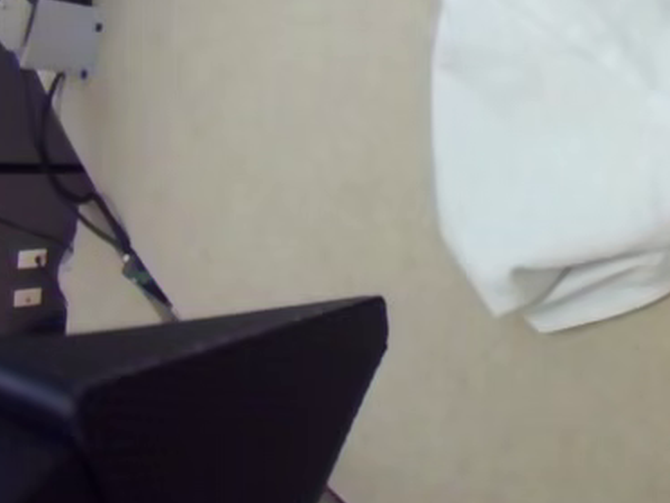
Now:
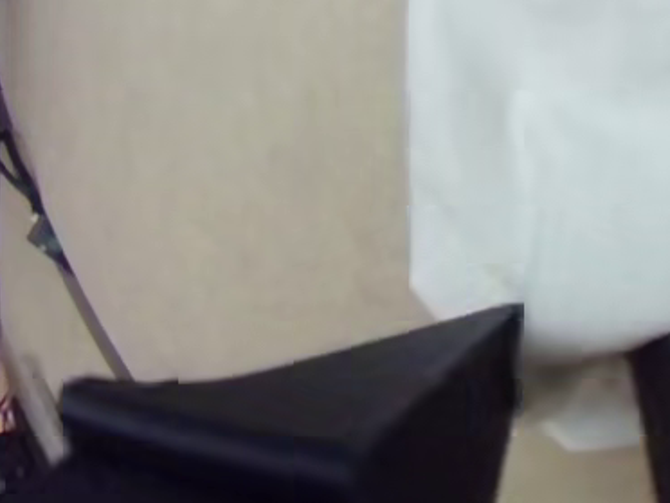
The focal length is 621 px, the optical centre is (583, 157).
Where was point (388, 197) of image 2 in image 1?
[420, 201]
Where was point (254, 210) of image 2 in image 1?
[332, 221]
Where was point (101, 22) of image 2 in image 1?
[195, 107]
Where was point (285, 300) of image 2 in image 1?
[353, 276]
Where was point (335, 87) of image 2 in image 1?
[385, 141]
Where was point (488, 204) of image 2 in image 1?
[476, 190]
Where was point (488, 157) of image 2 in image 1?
[475, 166]
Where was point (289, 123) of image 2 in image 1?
[355, 165]
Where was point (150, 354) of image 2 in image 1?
hidden
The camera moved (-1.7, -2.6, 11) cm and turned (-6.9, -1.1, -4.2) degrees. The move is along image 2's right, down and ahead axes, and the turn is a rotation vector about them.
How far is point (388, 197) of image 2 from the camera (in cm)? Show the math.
Match in image 1: (420, 201)
Lens distortion: too large to triangulate
Depth by eye ≈ 13.8 cm
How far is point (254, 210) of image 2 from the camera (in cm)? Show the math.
Match in image 1: (332, 221)
Lens distortion: too large to triangulate
Depth by eye ≈ 15.7 cm
